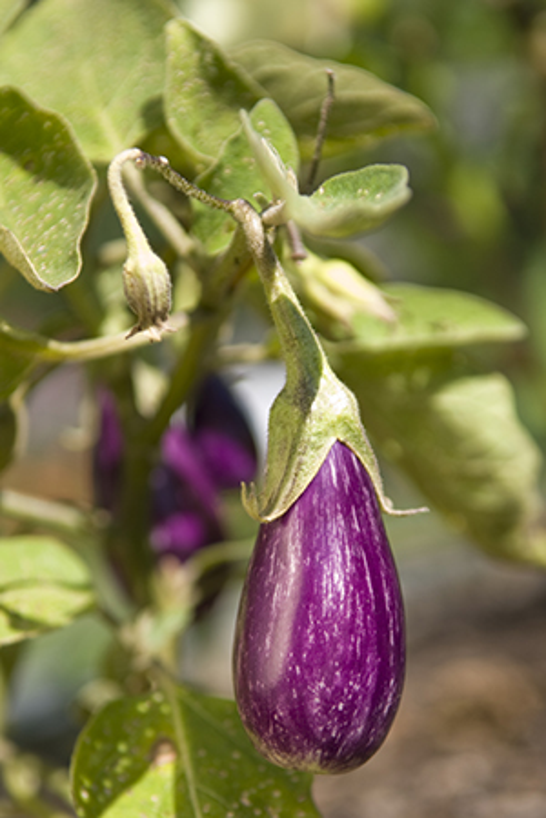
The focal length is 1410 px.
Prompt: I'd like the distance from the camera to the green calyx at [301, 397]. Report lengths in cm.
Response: approx. 32.5 cm

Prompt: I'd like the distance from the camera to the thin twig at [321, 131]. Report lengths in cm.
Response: approx. 37.3 cm

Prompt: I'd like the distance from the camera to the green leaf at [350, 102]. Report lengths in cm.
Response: approx. 41.4 cm

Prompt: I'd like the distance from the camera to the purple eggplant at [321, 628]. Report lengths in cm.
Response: approx. 32.1 cm

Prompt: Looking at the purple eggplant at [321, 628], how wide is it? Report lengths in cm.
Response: approx. 3.7 cm

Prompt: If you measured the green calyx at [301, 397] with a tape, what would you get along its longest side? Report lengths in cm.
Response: approx. 6.8 cm

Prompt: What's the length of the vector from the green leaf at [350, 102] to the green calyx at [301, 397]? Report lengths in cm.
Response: approx. 12.5 cm

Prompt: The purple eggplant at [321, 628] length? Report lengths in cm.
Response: approx. 7.6 cm

